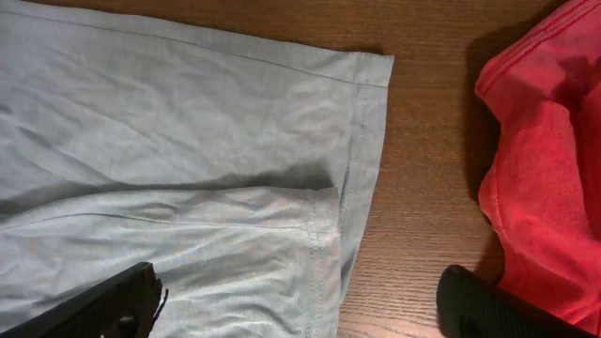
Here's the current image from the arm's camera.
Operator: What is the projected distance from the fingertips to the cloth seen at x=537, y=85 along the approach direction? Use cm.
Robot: 11.4 cm
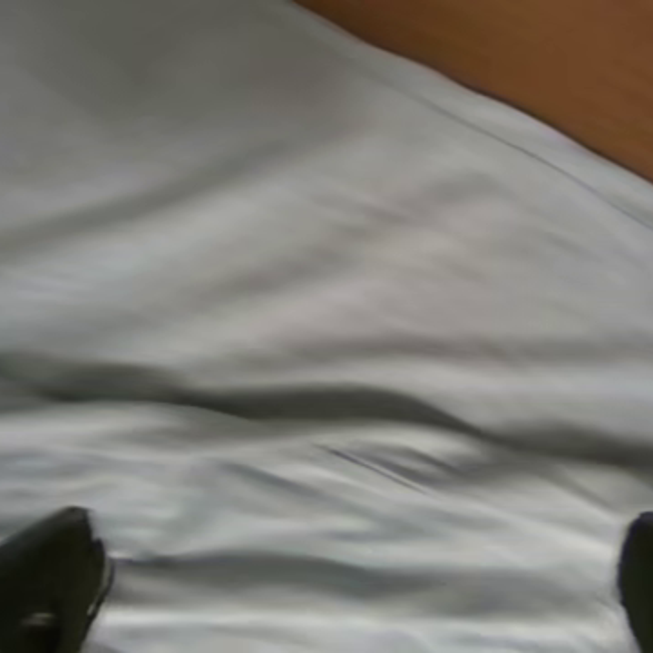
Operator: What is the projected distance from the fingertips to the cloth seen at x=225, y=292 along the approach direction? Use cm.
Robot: 12.4 cm
